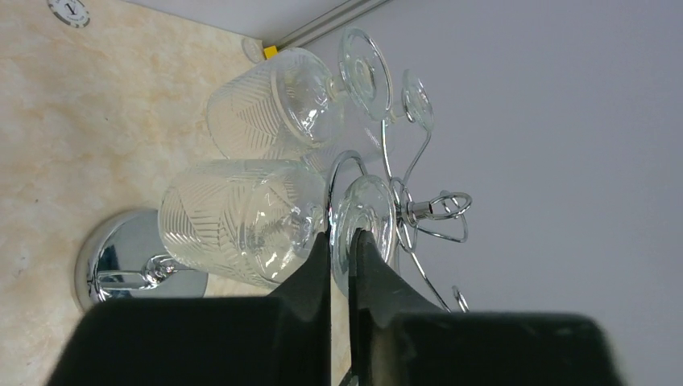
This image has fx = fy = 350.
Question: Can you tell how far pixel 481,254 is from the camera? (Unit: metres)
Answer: I'd estimate 0.700 metres.

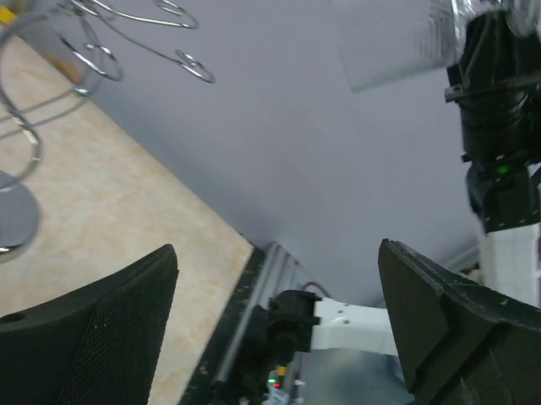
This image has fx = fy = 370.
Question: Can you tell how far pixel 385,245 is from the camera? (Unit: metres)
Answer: I'd estimate 0.140 metres.

